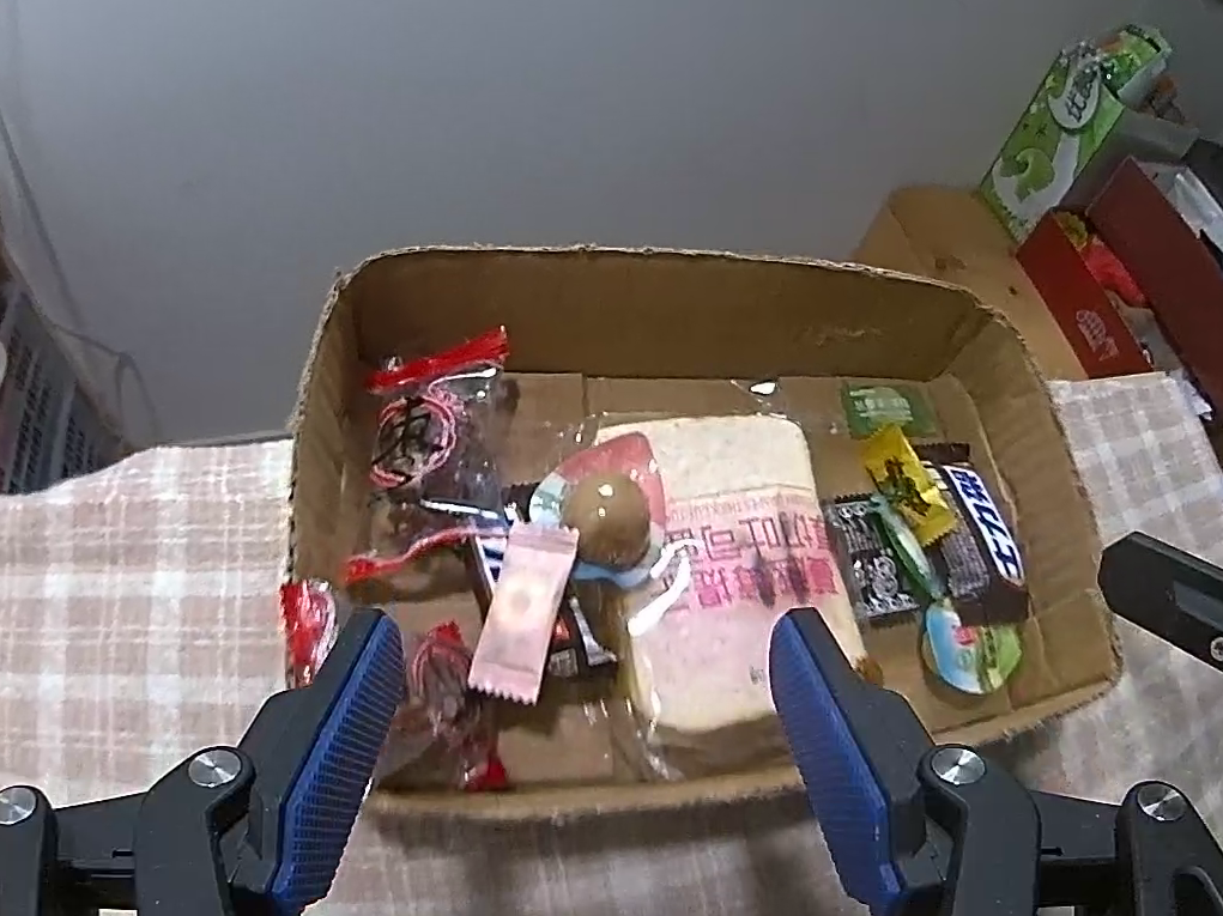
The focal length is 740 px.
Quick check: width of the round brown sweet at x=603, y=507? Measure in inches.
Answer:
Around 1 inch, I'd say.
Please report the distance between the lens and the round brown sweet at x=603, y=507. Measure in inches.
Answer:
Close to 8 inches.
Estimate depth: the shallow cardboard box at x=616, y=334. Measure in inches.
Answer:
Looks like 11 inches.
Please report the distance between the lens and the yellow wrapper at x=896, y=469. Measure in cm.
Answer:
It's about 26 centimetres away.
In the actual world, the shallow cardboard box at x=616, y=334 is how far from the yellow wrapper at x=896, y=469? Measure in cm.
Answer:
12 centimetres or so.
